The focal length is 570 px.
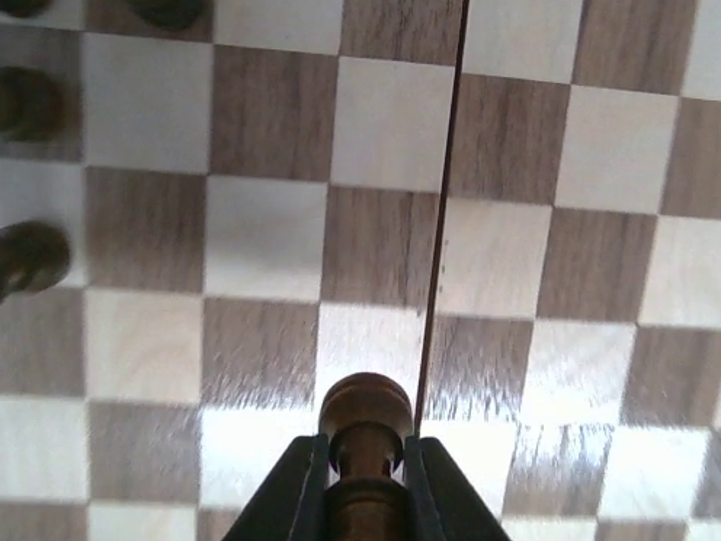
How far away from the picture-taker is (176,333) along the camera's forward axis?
0.484ft

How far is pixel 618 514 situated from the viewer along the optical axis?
170mm

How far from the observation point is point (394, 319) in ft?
0.492

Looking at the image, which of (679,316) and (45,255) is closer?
(45,255)

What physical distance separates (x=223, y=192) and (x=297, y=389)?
0.180ft

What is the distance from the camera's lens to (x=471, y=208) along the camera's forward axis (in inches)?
5.71

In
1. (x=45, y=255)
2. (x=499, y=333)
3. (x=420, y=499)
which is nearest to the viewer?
(x=420, y=499)

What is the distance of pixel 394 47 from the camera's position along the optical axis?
13.5cm

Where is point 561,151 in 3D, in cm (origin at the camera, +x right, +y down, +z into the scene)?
(5.1, -3.0, 14.4)

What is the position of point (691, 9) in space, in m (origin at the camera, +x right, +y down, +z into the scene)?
(0.082, -0.065, 0.138)

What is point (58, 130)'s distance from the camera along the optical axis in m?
0.135

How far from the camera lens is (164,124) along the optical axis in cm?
13.6

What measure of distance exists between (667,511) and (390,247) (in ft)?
0.392

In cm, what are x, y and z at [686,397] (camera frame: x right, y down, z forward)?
(9.4, 3.7, 16.3)

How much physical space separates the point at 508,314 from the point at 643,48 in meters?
0.075

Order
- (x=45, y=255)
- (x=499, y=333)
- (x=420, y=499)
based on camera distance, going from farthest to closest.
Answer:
1. (x=499, y=333)
2. (x=45, y=255)
3. (x=420, y=499)

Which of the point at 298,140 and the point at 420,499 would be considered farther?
the point at 298,140

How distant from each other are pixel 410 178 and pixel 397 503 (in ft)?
0.281

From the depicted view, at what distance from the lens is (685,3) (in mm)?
138

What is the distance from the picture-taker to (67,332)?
0.478 ft

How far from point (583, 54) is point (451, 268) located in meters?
0.062

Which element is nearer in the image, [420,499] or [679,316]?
[420,499]
